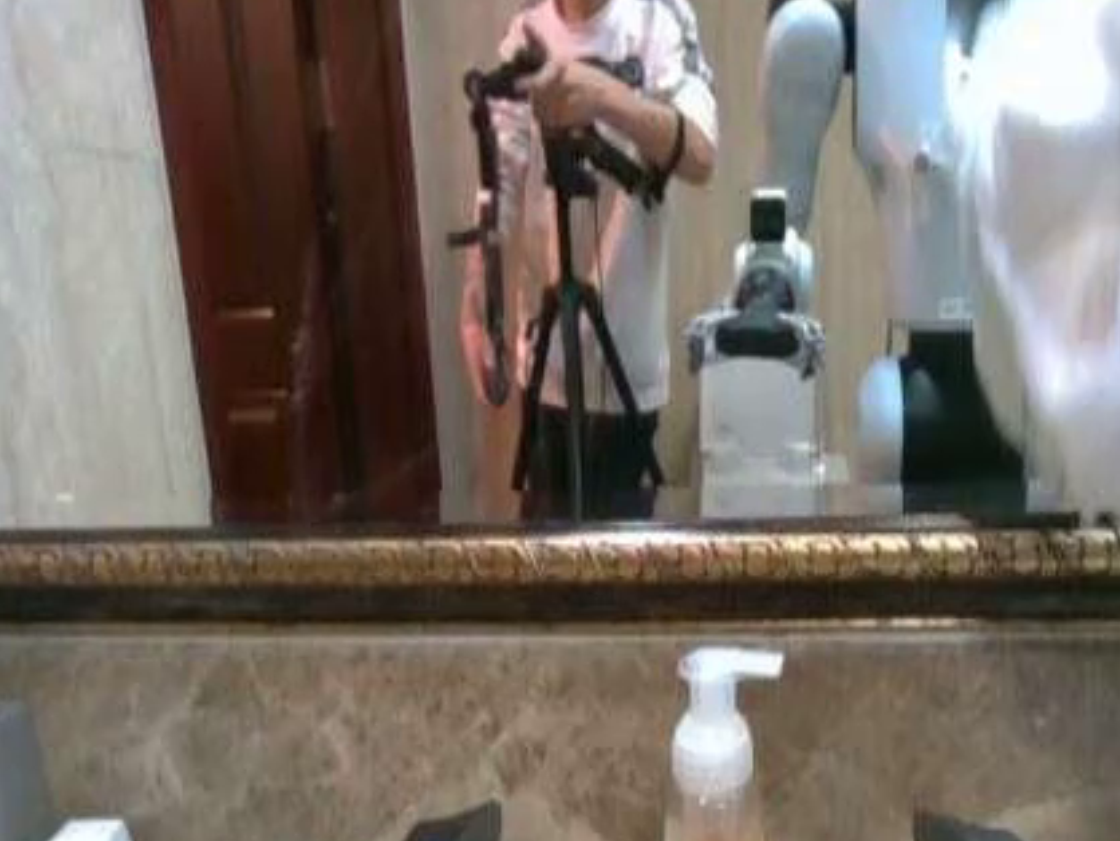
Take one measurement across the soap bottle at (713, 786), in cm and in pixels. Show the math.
Real span ≈ 4.4 cm
Edge pixels: (670, 783), (756, 790)
Span in the image = √((756 − 670)² + (790 − 783)²) = 86 px
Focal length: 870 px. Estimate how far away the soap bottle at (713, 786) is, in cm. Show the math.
Depth = focal length × real span / span in the image = 870 × 4.4 / 86 = 44.5 cm
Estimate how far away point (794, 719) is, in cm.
54.3
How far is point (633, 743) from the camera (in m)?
0.555
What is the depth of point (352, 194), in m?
1.801
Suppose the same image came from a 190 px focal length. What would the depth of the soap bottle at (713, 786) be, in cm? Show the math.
Depth = focal length × real span / span in the image = 190 × 4.4 / 86 = 9.7 cm
